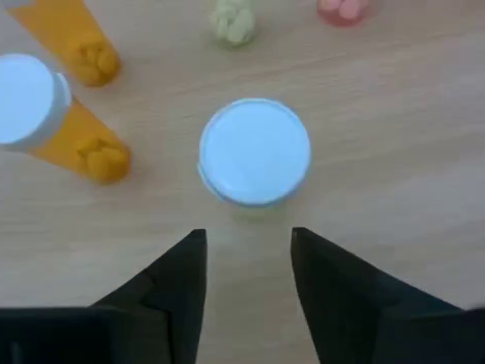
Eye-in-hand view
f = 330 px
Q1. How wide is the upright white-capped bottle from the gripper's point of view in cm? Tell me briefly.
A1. Around 2.6 centimetres across.

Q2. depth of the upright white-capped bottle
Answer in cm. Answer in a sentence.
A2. The camera is 7.8 centimetres from the upright white-capped bottle.

